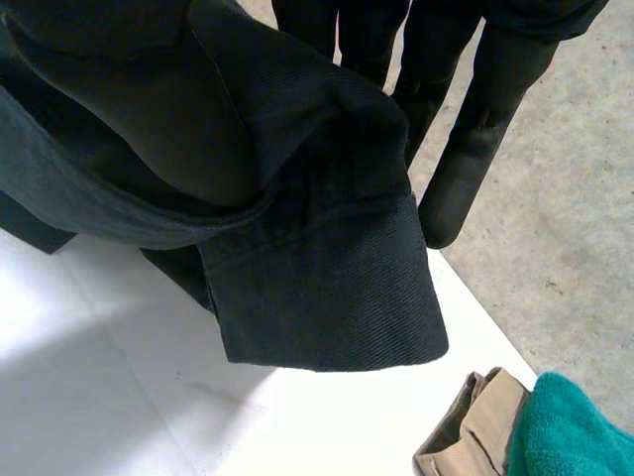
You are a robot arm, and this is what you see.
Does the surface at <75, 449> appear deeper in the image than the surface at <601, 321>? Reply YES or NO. NO.
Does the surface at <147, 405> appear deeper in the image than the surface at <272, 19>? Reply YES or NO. NO.
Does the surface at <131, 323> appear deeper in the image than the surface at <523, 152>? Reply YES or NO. NO.
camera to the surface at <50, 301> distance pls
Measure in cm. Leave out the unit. 21.4
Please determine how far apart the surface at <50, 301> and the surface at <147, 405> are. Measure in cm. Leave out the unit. 7.8
